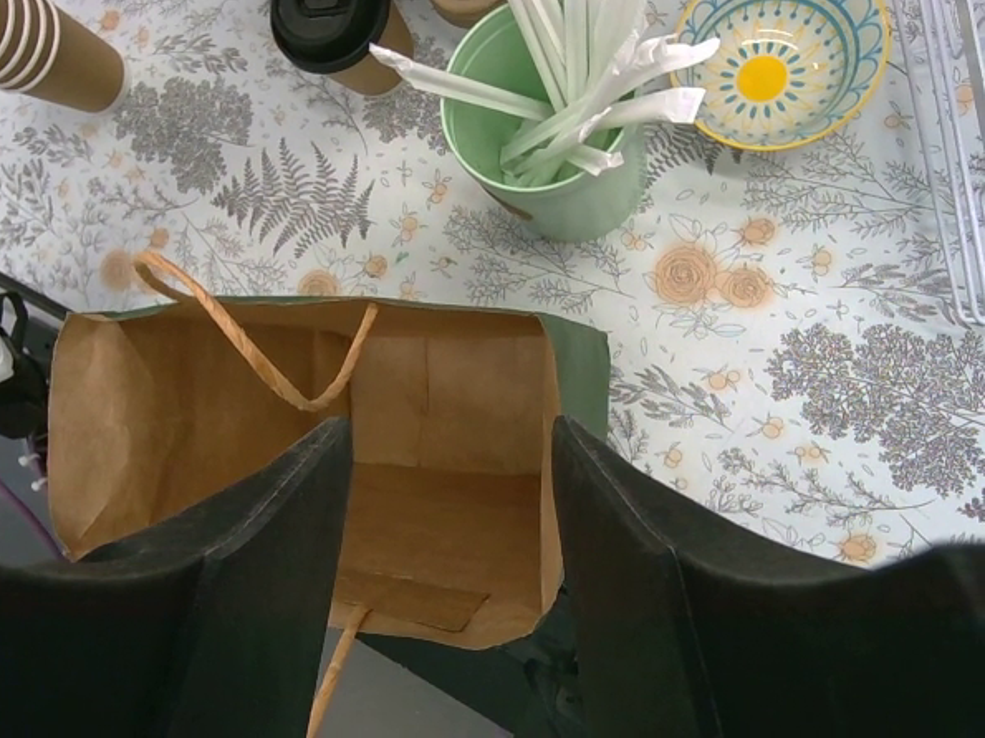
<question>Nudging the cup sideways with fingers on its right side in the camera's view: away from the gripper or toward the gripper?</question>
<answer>away from the gripper</answer>
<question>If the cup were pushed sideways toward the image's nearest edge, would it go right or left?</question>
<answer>left</answer>
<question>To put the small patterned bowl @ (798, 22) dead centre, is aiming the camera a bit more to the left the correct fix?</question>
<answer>no</answer>
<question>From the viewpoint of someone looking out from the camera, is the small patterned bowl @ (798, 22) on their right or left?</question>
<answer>right</answer>
